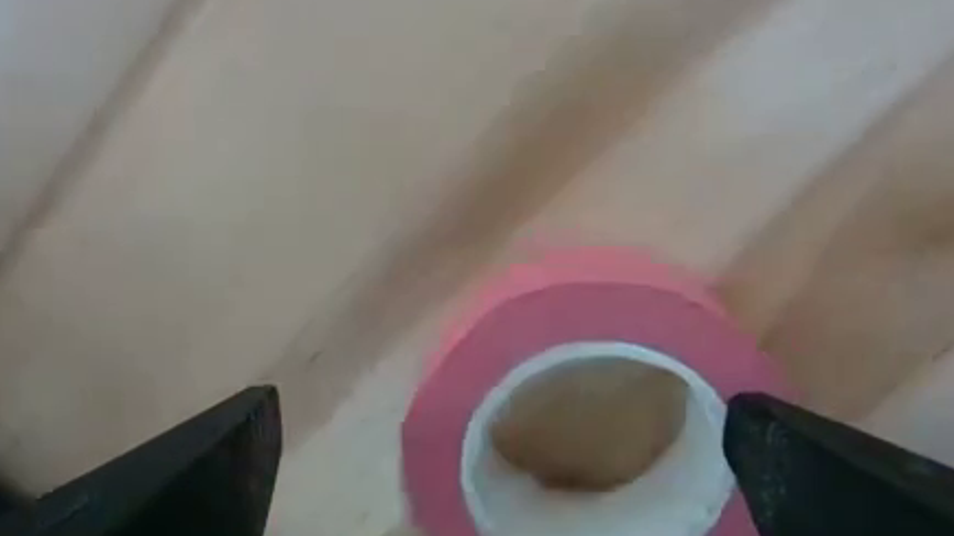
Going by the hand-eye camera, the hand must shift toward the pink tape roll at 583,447 down.
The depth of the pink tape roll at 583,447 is 14.4 centimeters.
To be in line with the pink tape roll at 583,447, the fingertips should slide 1.8 centimeters right.
